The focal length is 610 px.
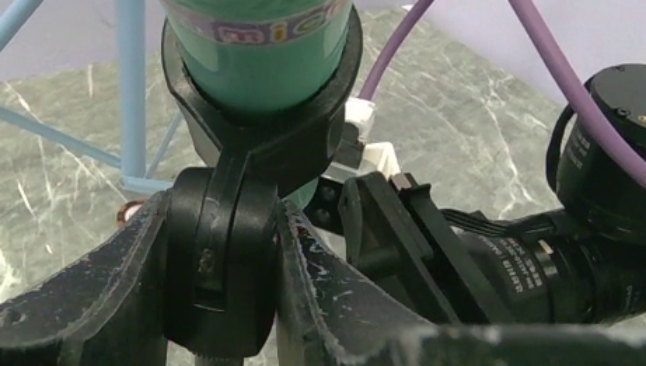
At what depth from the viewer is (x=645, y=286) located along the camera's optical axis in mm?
278

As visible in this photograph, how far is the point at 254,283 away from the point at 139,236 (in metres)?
0.03

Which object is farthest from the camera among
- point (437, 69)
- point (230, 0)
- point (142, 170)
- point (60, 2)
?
point (437, 69)

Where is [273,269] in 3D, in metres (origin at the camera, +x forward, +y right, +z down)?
(0.098, -0.008, 0.014)

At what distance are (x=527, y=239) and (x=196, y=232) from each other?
19.1 centimetres

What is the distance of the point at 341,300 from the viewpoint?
86 millimetres

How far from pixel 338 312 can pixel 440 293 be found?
6.27 inches

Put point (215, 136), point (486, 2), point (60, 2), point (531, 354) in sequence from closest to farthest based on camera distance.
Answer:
point (531, 354)
point (215, 136)
point (60, 2)
point (486, 2)

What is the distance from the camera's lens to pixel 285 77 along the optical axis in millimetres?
106

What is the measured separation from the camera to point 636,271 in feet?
0.90

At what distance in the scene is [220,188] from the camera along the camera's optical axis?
112 millimetres

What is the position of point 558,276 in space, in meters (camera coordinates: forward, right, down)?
(0.264, 0.096, 0.038)

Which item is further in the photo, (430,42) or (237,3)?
(430,42)

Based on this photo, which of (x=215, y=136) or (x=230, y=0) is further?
(x=215, y=136)

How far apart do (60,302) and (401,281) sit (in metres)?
0.18

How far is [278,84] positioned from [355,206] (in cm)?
16.3

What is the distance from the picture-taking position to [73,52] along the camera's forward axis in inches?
24.82

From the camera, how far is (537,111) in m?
0.74

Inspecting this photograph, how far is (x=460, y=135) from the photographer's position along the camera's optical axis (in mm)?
670

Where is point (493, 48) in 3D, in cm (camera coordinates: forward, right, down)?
(84.9, 23.2, -18.6)

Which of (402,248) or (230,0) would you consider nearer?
(230,0)

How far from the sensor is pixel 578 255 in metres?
0.27

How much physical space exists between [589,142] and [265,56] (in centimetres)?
19.2
